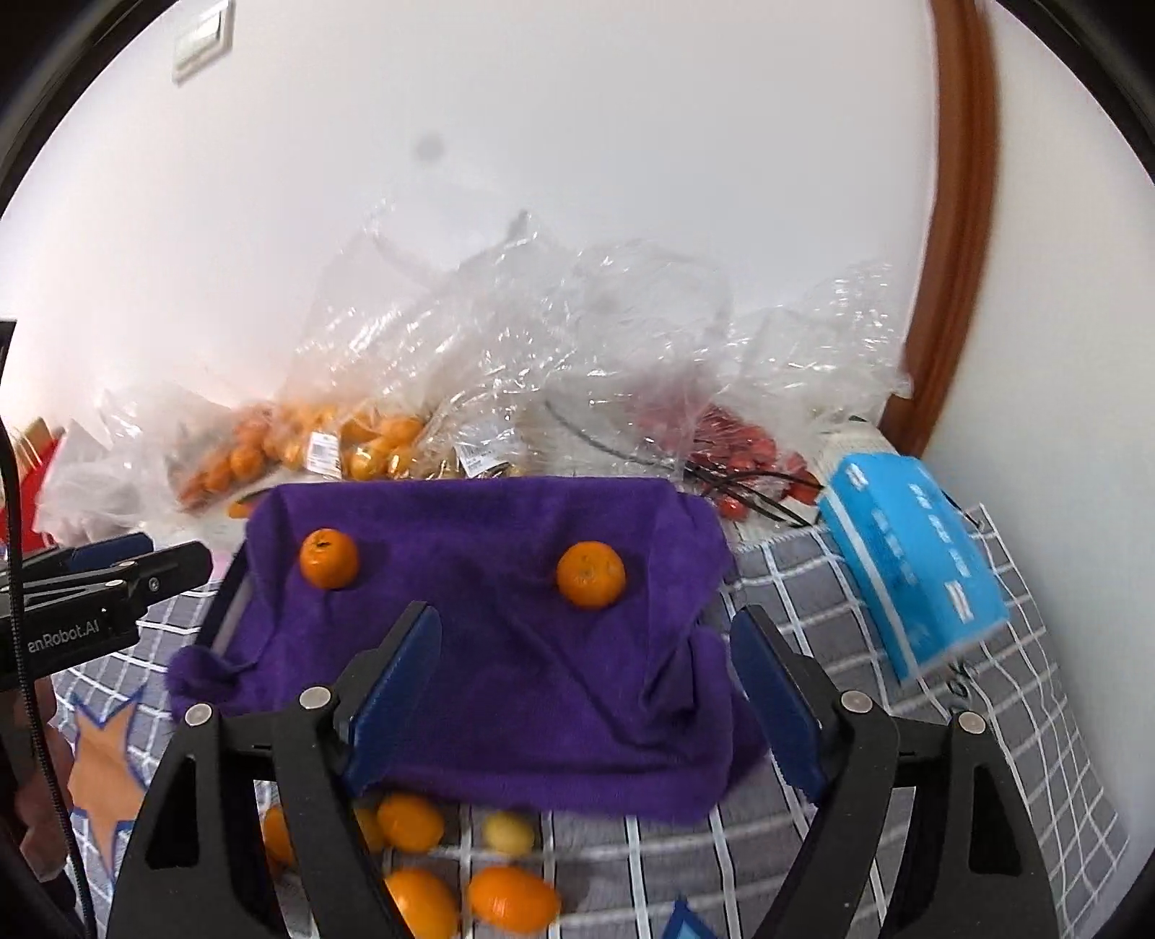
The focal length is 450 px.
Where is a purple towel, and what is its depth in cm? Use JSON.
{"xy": [551, 706], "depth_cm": 22.3}
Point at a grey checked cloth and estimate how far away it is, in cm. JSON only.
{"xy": [619, 875], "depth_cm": 15.3}
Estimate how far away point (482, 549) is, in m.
0.30
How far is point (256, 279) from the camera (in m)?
0.33
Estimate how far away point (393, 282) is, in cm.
30.1
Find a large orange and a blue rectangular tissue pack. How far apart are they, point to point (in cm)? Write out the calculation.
Large orange: pixel (591, 572), depth ≈ 25.7 cm
Blue rectangular tissue pack: pixel (932, 594), depth ≈ 19.5 cm
Difference across the image ≈ 19.7 cm
Depth difference = 25.7 − 19.5 = 6.2 cm
Total distance = √(difference across the image² + depth difference²) = √(19.7² + 6.2²) = 20.7 cm
